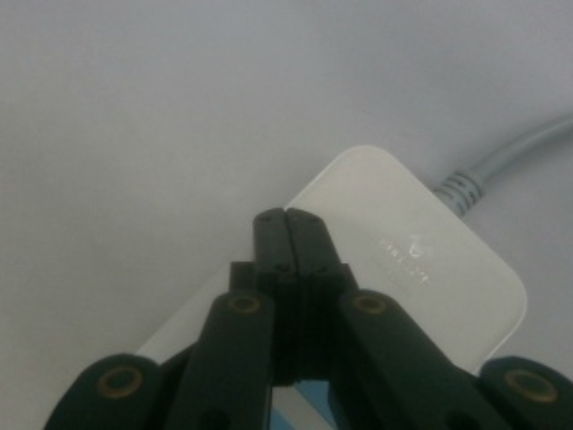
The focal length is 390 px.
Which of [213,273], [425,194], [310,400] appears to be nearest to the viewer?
[310,400]

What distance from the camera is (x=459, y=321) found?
0.118 meters

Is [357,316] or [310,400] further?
[310,400]

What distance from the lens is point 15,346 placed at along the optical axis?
134 mm

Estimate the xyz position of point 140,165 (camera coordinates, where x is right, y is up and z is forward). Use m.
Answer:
(-0.056, 0.019, 0.145)

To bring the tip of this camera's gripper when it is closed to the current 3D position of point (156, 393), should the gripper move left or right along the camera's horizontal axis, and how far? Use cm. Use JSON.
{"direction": "left", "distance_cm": 1.6}

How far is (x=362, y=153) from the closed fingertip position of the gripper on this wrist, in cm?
3.7

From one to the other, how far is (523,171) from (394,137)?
0.165ft

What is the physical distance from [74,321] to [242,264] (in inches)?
3.45

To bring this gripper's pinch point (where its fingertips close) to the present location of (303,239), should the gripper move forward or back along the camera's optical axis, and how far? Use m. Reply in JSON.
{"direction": "back", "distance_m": 0.024}

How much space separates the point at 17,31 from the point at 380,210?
158 millimetres

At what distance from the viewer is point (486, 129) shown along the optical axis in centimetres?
15.7

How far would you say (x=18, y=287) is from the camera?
0.448 feet

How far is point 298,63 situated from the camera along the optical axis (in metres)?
0.154

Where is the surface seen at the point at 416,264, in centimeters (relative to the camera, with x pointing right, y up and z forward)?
(3.8, -1.5, 11.9)

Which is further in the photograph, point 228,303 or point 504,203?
point 504,203

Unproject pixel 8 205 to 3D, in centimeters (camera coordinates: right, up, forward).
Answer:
(-10.7, 0.4, 13.9)

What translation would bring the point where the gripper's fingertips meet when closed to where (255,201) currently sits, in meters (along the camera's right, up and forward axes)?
(-0.010, 0.012, 0.035)

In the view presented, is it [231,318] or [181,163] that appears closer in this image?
[231,318]

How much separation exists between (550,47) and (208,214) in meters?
0.149

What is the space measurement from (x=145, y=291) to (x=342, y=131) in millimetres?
96

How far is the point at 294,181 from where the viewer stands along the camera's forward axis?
0.491 feet

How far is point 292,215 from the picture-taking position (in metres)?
0.108

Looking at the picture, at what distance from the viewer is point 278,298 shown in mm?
79

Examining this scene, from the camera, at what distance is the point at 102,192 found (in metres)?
0.143

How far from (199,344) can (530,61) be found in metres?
0.169

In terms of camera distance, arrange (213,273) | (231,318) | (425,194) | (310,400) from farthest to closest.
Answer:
(213,273)
(425,194)
(310,400)
(231,318)
